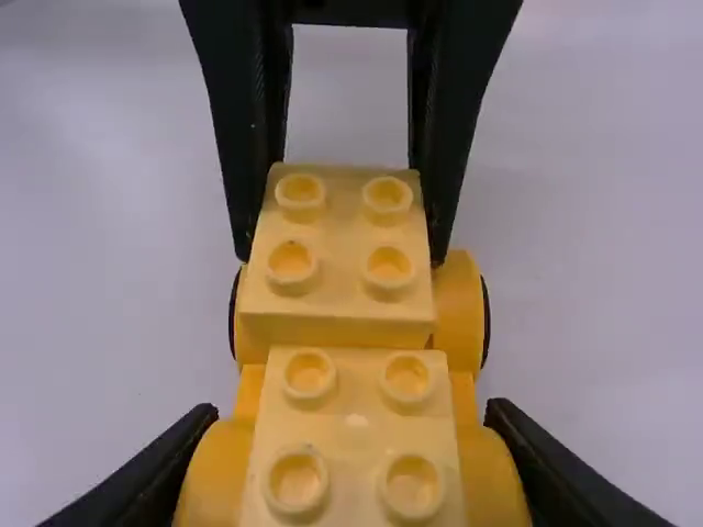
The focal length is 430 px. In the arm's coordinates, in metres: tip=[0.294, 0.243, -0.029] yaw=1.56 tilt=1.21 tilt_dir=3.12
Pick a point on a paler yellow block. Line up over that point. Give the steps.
Paler yellow block: at (355, 447)
Spot straight below the gripper: (356, 426)
Gap right in the image ≈ -0.001 m
Gap up in the image ≈ -0.015 m
Image right, in the arm's axes = (cos(yaw), sin(yaw)) = (cos(1.56), sin(1.56)) = (0.011, 1.000)
Image up, in the arm's axes = (-sin(yaw), cos(yaw)) = (-1.000, 0.011)
Move = gap right · image right + gap up · image up = -0.001 · (0.011, 1.000) + (-0.015) · (-1.000, 0.011) = (0.015, -0.001) m
Goal = tip + move = (0.294, 0.243) + (0.015, -0.001) = (0.309, 0.242) m
Length of the move = √(0.015² + (-0.001)²) = 0.015 m
Lined up to begin with (within 0.02 m)? 0.015 < 0.02, so yes
